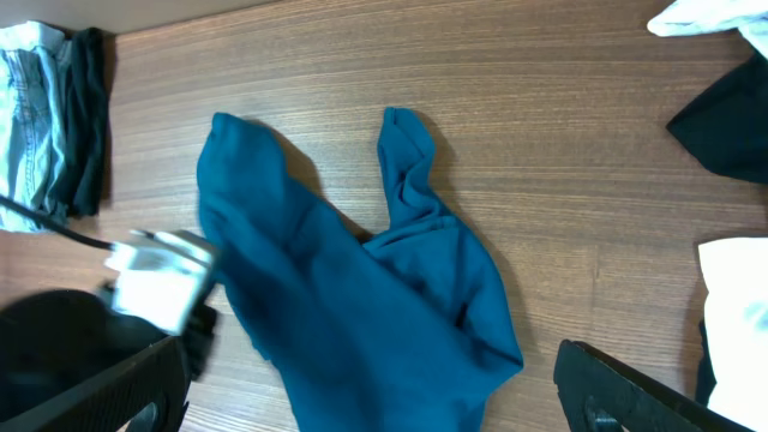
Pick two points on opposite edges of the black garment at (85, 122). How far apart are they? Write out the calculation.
Actual size ≈ 27.0 cm
Edge pixels: (74, 215), (97, 28)
Apparent size = √((97 - 74)² + (215 - 28)²) = 188 px
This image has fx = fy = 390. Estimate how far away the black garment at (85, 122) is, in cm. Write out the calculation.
Depth = focal length · actual size / apparent size = 390 · 27.0 / 188 = 56.0 cm
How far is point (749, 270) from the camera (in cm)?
30.3
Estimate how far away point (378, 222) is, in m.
0.419
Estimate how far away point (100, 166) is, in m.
0.554
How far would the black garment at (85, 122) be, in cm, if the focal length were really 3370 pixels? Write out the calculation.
Depth = focal length · actual size / apparent size = 3370 · 27.0 / 188 = 484.0 cm
